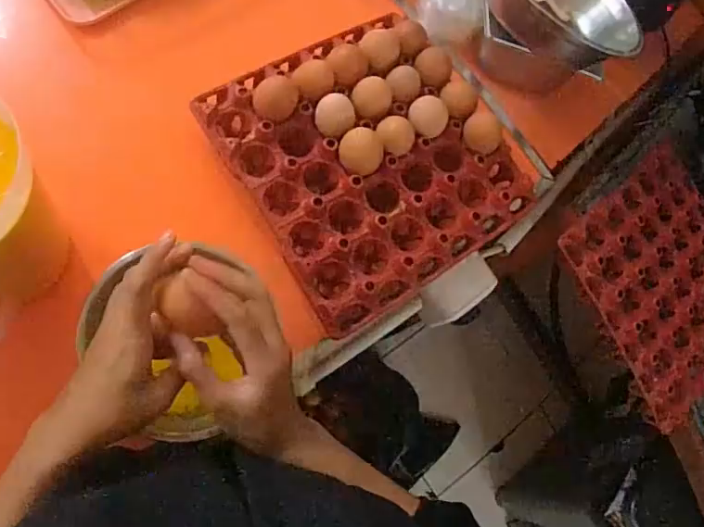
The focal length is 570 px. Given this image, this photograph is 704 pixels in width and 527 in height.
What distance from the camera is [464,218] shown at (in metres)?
0.605

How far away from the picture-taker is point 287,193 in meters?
0.559

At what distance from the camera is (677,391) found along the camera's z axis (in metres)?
0.643

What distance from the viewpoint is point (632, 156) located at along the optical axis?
766 millimetres

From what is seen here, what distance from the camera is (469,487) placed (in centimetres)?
151.7

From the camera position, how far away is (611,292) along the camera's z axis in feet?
2.110

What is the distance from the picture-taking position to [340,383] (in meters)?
1.355

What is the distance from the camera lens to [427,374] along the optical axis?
1.466m

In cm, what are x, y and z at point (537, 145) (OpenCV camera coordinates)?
(26.1, -15.3, 74.9)

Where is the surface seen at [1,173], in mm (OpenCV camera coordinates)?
(-244, -61, 343)

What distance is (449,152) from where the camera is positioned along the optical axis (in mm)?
612
